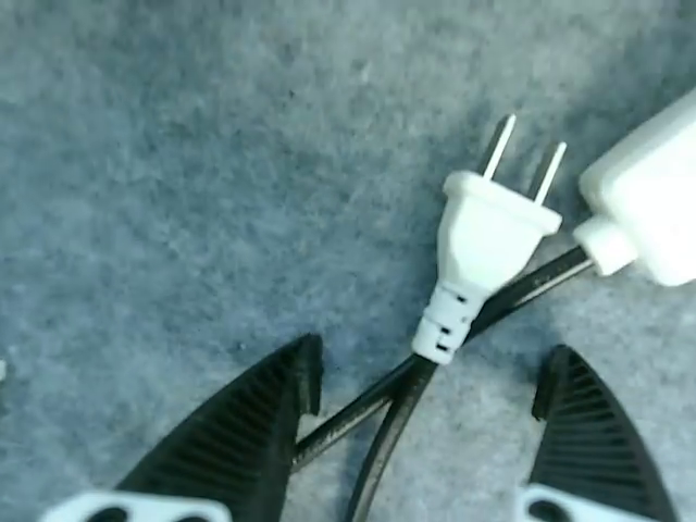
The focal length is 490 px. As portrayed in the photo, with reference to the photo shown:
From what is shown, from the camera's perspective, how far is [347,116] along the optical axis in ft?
0.37

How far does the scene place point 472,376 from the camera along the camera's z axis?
120 millimetres

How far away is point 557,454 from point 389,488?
5.1 centimetres

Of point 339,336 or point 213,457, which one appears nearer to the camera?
point 213,457

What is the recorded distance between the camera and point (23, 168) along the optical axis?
11.5 cm

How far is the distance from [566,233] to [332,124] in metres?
0.06

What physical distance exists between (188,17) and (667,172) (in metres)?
0.11

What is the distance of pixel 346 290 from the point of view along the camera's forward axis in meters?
0.12

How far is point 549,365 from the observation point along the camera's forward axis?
112 millimetres

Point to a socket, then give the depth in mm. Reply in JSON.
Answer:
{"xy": [653, 196], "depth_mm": 98}

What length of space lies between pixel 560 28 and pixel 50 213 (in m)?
0.12

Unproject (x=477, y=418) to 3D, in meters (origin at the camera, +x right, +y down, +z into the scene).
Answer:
(0.029, 0.039, 0.121)

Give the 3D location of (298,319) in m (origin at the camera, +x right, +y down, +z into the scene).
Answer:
(-0.015, 0.014, 0.119)

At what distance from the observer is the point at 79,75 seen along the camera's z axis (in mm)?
111

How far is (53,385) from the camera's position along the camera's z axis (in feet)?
0.40

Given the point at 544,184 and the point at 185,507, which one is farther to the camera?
the point at 544,184

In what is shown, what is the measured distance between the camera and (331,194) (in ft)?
0.38
